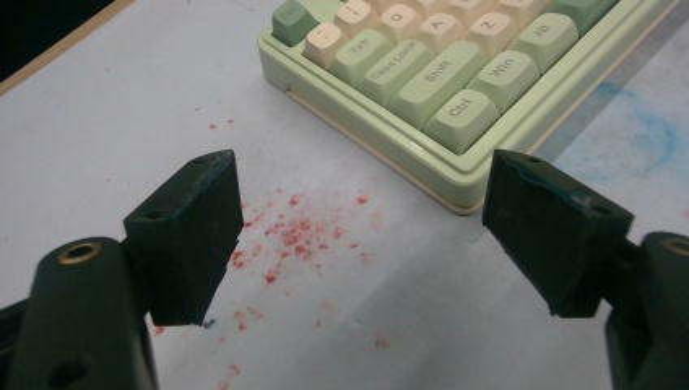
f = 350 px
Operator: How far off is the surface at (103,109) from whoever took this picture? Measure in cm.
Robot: 25.2
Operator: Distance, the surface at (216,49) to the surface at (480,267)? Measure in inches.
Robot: 8.9
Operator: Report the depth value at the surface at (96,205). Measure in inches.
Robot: 7.9
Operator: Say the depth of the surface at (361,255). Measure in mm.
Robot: 140
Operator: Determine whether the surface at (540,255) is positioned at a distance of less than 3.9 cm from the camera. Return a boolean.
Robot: False
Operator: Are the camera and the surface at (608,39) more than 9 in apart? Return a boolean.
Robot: False
